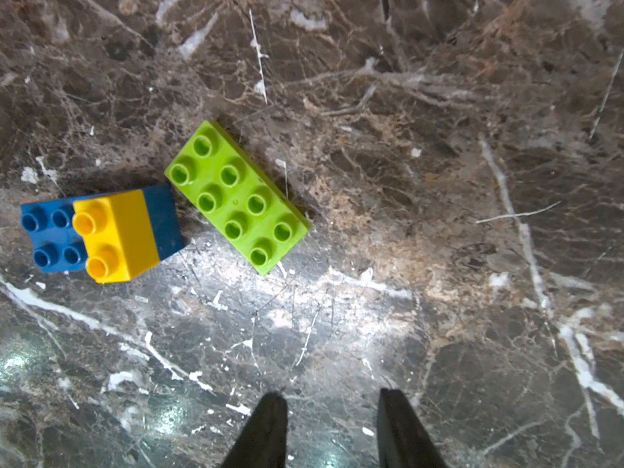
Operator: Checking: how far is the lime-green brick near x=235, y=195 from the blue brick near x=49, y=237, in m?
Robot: 0.090 m
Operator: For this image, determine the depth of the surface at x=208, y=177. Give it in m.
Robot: 0.147 m
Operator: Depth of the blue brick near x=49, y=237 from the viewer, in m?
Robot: 0.158 m
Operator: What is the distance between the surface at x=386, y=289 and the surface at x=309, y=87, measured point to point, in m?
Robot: 0.095 m
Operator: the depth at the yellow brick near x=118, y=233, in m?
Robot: 0.129 m
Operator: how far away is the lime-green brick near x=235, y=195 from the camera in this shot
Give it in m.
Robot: 0.147 m
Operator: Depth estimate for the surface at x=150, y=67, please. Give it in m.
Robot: 0.149 m
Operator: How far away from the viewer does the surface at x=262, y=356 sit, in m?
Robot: 0.179 m
